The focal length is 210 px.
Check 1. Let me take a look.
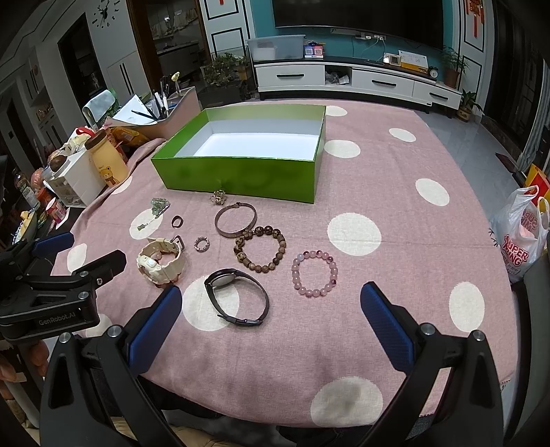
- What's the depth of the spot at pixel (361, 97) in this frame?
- about 1587 mm
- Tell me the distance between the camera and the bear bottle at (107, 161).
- about 368 mm
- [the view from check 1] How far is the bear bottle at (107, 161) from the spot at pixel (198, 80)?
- about 3712 mm
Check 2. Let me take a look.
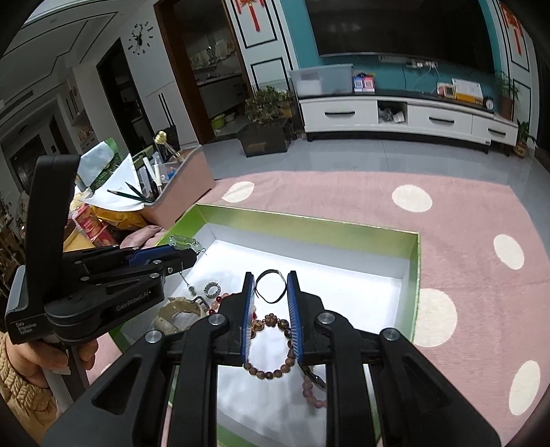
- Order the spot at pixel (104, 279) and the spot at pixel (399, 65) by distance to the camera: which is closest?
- the spot at pixel (104, 279)
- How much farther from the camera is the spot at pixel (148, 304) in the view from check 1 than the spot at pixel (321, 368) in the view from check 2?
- 71 mm
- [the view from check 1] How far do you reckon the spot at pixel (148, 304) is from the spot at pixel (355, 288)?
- about 256 mm
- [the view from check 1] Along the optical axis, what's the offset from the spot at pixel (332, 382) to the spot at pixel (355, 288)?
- about 60 mm
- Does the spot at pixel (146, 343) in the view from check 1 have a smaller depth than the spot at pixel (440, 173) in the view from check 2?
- yes
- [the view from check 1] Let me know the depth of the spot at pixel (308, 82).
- about 1562 mm
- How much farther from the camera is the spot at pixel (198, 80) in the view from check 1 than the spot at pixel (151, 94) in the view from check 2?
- 913 mm
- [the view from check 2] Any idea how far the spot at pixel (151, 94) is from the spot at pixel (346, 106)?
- about 2434 mm
